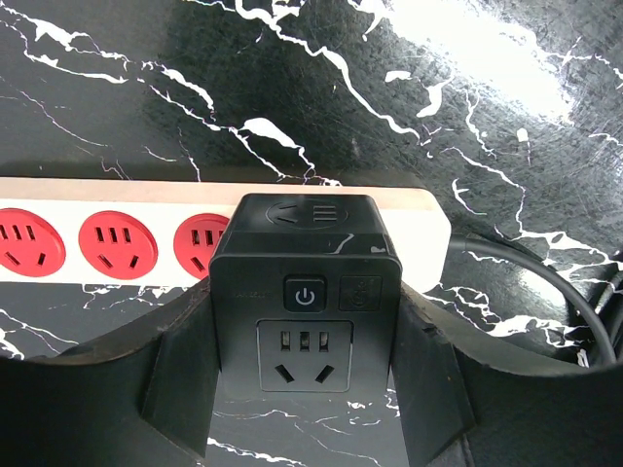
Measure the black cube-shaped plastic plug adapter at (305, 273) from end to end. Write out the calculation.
Physical size: about 7.4 cm
Edges: (304, 397), (306, 194)
Size in pixels = sqrt((306 - 304)^2 + (397 - 194)^2) = 203 px
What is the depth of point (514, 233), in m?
0.207
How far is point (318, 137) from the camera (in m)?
0.183
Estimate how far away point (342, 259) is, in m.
0.115
